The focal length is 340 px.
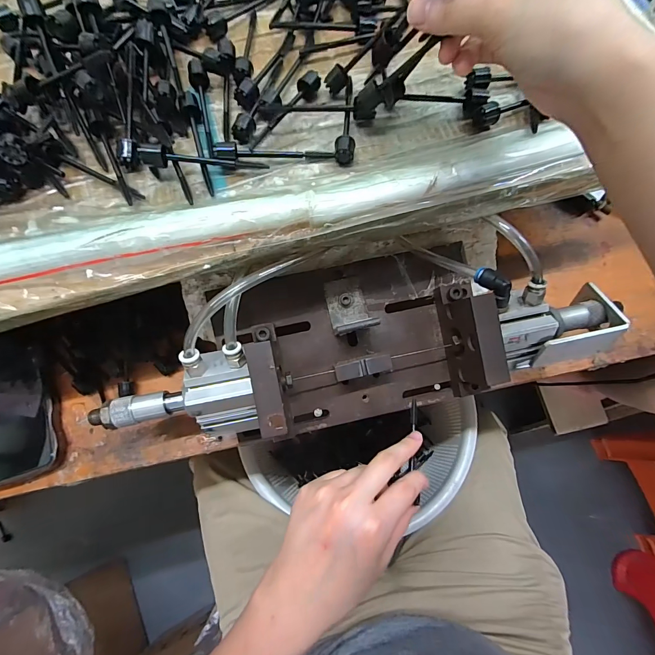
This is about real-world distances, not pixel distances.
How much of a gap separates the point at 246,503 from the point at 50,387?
0.912ft

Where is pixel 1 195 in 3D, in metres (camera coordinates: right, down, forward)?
(-0.228, -0.091, 0.257)

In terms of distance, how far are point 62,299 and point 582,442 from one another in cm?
124.4

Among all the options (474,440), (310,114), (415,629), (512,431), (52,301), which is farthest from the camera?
(512,431)

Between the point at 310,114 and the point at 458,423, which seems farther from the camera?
the point at 458,423

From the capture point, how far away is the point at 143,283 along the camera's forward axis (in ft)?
0.797

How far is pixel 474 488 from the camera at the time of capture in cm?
47.7

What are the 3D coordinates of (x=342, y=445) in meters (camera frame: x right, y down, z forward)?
(0.026, 0.199, 0.559)

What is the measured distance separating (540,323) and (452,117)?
0.179m

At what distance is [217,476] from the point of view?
49.5 cm

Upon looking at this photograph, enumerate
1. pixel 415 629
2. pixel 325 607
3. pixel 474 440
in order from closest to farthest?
pixel 325 607 < pixel 415 629 < pixel 474 440

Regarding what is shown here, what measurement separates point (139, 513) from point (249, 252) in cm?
100.8

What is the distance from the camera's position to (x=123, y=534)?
905 mm

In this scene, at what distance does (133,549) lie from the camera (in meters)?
0.899

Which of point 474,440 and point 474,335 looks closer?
point 474,335

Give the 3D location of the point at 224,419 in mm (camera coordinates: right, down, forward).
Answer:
(-82, 75, 274)

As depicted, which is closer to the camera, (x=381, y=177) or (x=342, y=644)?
(x=381, y=177)

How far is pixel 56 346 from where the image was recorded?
1.189 feet

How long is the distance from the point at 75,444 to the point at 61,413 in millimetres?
34

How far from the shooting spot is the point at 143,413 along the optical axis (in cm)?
27.6

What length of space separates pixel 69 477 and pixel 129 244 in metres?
0.244

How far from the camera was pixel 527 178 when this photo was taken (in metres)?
0.262

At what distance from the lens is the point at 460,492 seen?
475 mm
